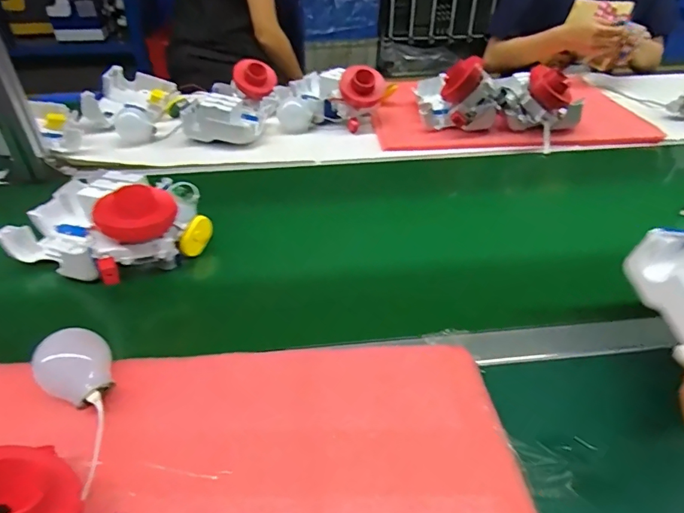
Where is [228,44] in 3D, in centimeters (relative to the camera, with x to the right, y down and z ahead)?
(-32.4, -60.1, 130.4)

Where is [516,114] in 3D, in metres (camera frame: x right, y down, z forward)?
(0.324, -0.264, 0.866)

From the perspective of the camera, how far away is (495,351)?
48.2cm

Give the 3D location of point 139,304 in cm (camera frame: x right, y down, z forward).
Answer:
(-24.3, 5.7, 54.5)

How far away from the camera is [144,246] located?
0.51 metres

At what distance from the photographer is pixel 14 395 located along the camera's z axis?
1.392 feet

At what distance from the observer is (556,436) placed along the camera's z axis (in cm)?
46.1

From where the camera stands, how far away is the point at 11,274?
576mm

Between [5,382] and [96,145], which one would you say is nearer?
[5,382]

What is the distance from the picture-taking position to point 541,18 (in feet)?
3.68

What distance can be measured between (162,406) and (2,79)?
52.9 centimetres

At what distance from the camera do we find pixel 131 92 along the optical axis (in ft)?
3.26

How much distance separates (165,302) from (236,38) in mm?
1000

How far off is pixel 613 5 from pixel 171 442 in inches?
53.27

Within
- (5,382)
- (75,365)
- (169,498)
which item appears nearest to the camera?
(169,498)

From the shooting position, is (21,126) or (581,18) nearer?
(21,126)

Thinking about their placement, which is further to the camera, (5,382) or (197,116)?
(197,116)

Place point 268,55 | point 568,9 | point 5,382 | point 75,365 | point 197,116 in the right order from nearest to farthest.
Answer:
1. point 75,365
2. point 5,382
3. point 197,116
4. point 568,9
5. point 268,55

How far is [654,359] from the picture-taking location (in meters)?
0.44

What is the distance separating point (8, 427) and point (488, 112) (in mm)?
827

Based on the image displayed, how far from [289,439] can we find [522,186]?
0.76 meters

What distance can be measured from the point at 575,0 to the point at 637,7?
6.67 inches

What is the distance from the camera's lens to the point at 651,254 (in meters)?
0.42
